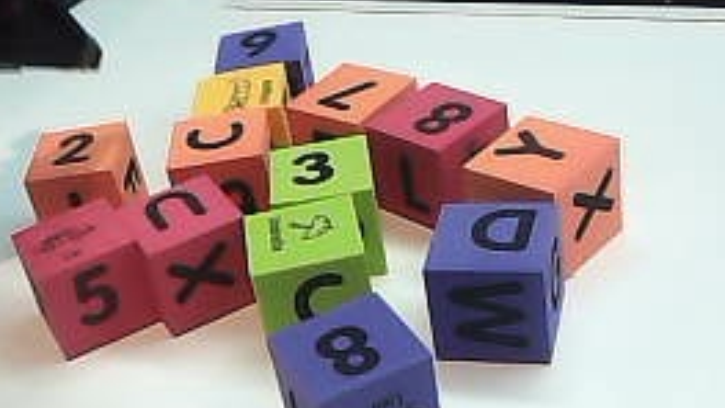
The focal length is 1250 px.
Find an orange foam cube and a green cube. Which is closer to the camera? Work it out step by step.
Orange foam cube: at (224, 147), depth ≈ 64.2 cm
Green cube: at (304, 249), depth ≈ 55.5 cm
Depths: 55.5 < 64.2
Closer: green cube
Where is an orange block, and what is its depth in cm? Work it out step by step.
Location: (555, 161)
Edge pixels: (503, 136), (619, 229)
Apparent size = sqrt((619 - 503)^2 + (229 - 136)^2) = 149 px
True size ≈ 6.9 cm
Distance from the camera = focal length * true size / apparent size = 1250 * 6.9 / 149 = 57.9 cm
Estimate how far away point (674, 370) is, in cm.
51.4
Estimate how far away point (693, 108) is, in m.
0.664
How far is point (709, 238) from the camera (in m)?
0.575
